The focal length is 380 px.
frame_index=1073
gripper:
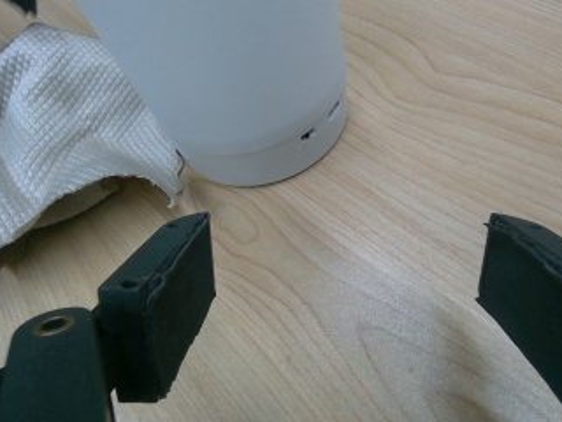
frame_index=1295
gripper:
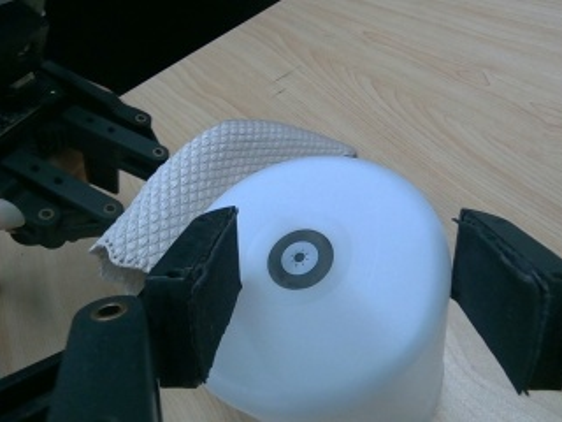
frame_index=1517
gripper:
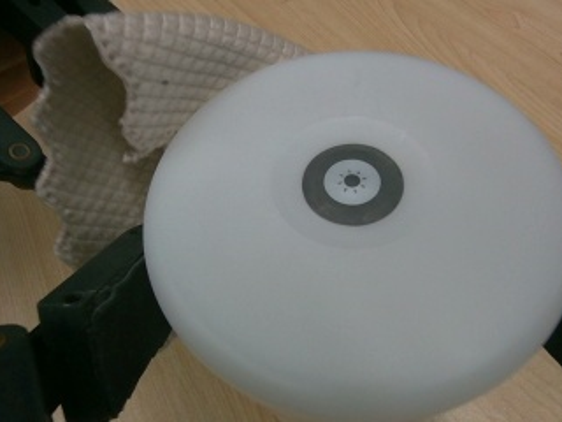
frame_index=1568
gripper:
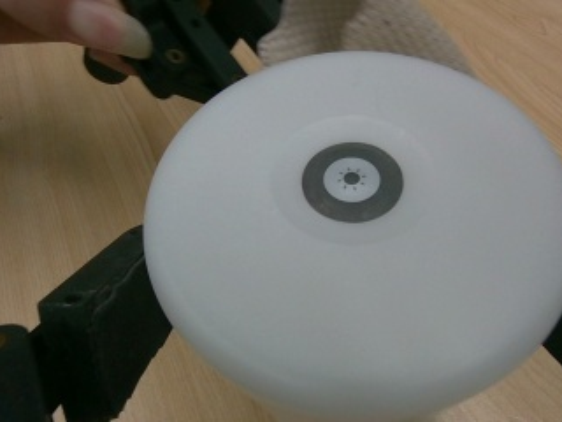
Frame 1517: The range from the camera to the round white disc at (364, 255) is 62 millimetres.
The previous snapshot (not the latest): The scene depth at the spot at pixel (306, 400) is 55 millimetres.
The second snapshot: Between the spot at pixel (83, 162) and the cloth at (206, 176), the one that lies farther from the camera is the spot at pixel (83, 162).
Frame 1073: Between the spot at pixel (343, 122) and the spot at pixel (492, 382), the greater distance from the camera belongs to the spot at pixel (343, 122).
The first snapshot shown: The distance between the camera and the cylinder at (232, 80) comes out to 121 millimetres.
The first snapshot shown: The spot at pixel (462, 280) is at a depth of 127 millimetres.
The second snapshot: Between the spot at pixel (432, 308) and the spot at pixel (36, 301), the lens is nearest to the spot at pixel (432, 308).
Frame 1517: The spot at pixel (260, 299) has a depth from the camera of 61 millimetres.
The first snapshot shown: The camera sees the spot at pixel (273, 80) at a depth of 125 millimetres.
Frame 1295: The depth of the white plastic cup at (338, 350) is 84 millimetres.
